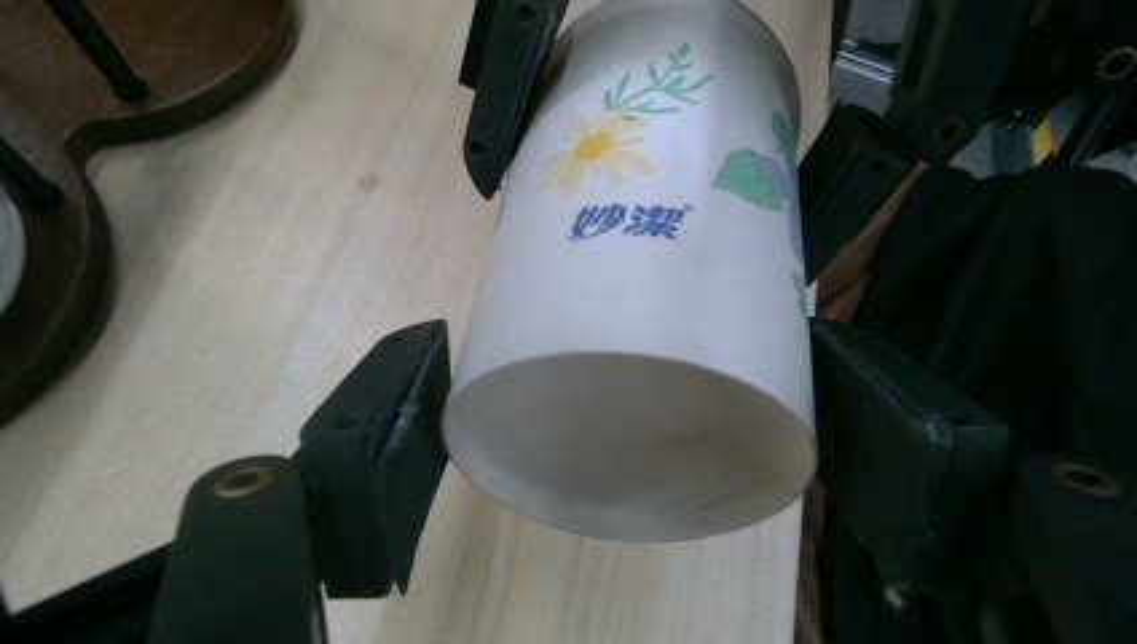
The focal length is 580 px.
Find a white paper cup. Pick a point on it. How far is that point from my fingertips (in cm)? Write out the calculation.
Where the fingertips would meet: at (618, 361), depth ≈ 11.4 cm
White paper cup: at (628, 417), depth ≈ 6.7 cm
Forward = object depth − fingertip depth = 6.7 − 11.4 = -4.7 cm
Right of the fingertips ≈ -0.3 cm
Down from the fingertips ≈ 0.3 cm
Straight-line distance = √(forward² + right² + down²) = √((-4.7)² + (-0.3)² + 0.3²) = 4.7 cm
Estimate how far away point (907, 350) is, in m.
0.253
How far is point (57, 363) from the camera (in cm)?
14.0
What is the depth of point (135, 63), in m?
0.164
